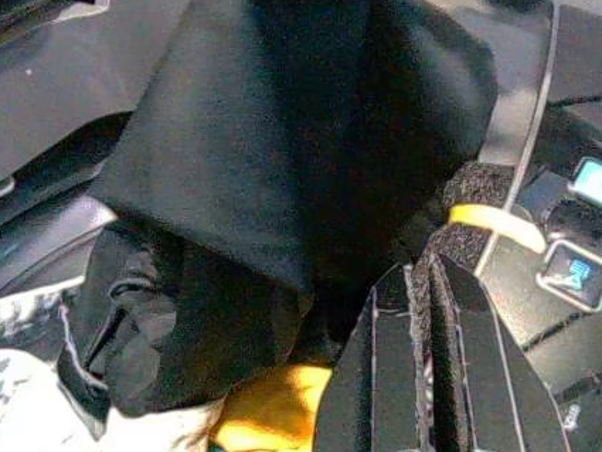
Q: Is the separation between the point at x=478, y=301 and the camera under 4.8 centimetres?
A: No
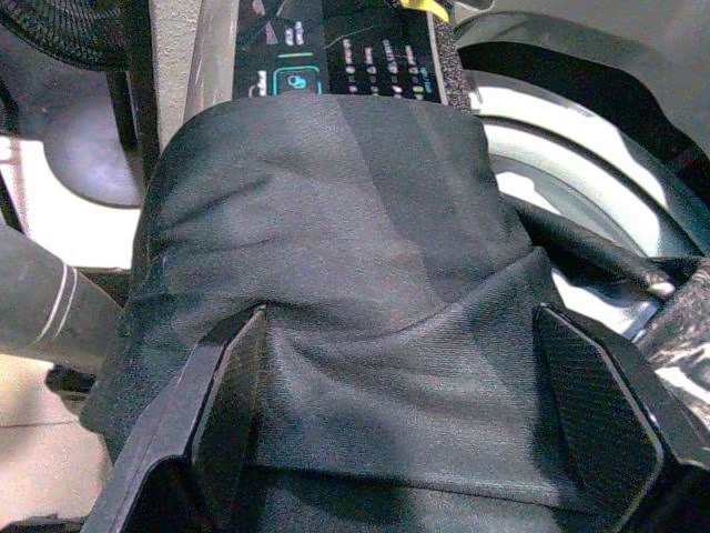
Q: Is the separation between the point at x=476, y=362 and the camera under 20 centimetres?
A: Yes
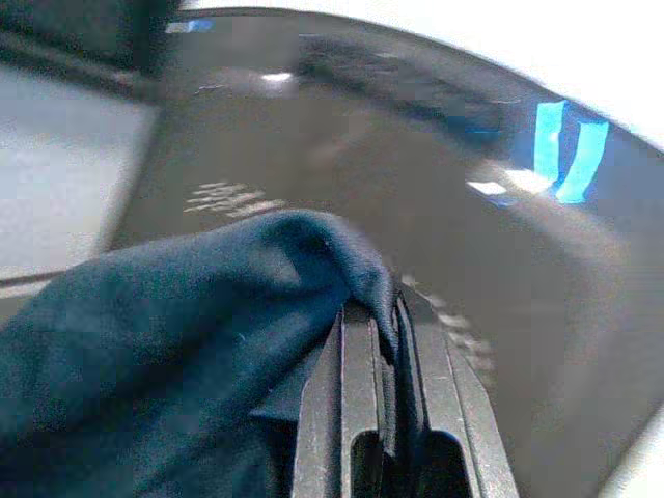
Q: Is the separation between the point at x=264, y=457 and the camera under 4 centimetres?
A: No
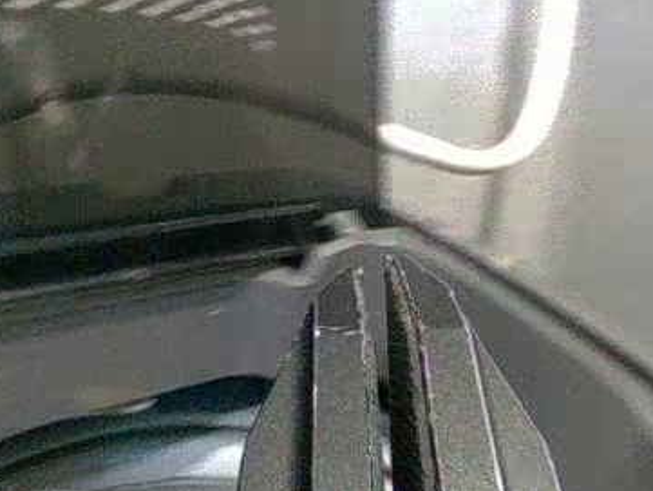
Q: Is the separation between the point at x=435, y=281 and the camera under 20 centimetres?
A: Yes
